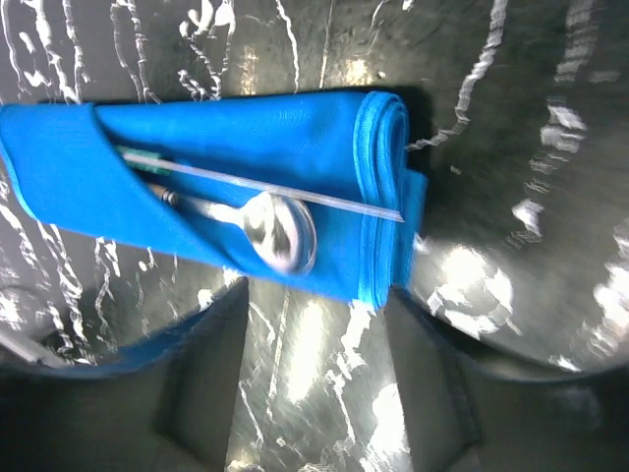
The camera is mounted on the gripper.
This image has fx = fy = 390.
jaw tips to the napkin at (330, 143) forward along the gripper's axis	41 millimetres
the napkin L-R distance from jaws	7 millimetres right
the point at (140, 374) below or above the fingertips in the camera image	below
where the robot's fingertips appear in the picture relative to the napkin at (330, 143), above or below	below
